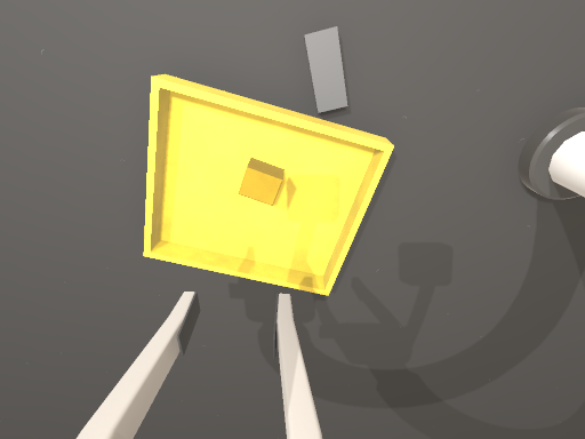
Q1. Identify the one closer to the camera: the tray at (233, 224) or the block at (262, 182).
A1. the block

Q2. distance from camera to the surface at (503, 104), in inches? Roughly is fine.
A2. 11 in

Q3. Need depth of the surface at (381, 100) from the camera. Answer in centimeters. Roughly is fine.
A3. 29 cm

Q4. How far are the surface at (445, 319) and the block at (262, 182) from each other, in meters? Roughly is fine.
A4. 0.33 m

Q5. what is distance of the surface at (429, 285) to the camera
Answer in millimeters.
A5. 397 mm

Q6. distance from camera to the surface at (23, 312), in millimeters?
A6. 426 mm

